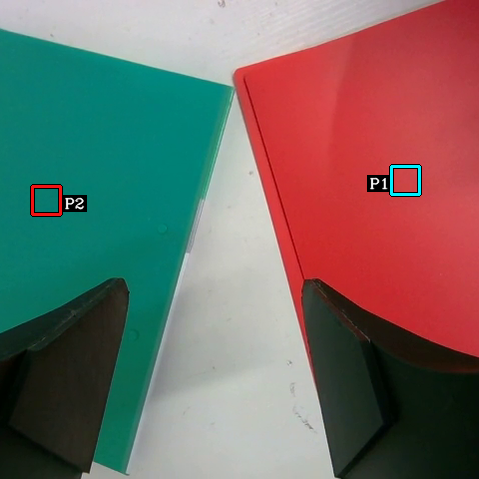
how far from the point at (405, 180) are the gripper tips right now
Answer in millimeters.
202 mm

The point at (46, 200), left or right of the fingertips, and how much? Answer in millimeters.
left by 137 mm

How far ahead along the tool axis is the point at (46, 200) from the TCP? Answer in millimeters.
139 mm

